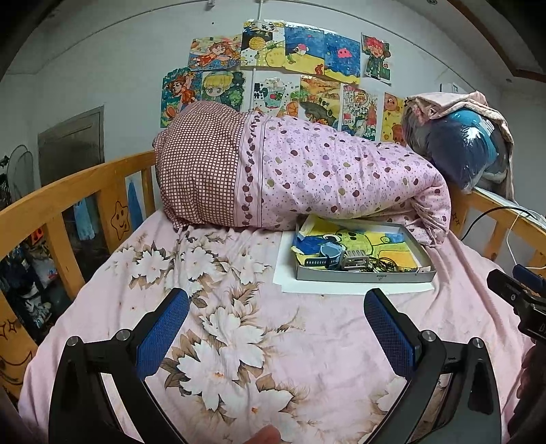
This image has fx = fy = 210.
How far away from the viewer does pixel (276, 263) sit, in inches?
18.3 in.

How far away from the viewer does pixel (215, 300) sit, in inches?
13.3 in.

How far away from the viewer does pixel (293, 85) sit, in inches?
39.1 in.

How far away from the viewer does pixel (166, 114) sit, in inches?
38.1 in.

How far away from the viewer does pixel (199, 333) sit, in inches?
10.7 in.

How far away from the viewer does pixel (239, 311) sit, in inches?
12.9 in.

